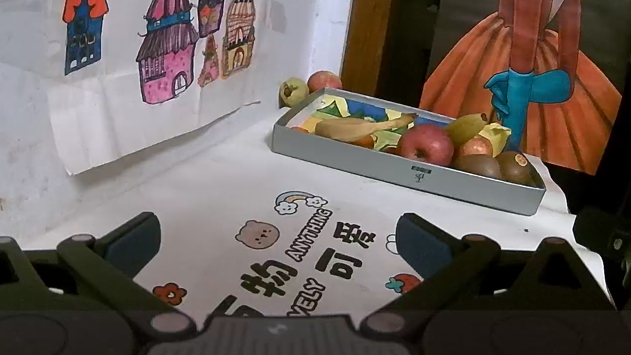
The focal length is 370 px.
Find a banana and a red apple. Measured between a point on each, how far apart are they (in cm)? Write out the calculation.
Banana: at (466, 125), depth ≈ 40.5 cm
Red apple: at (427, 143), depth ≈ 40.1 cm
Gap in the image plane ≈ 5.9 cm
Depth gap = 40.5 - 40.1 = 0.4 cm
Distance = √(gap in the image plane² + depth gap²) = √(5.9² + 0.4²) = 5.9 cm
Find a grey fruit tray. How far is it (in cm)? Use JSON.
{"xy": [447, 181], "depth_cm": 39.2}
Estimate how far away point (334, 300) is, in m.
0.24
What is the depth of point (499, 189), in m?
0.37
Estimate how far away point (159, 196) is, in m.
0.33
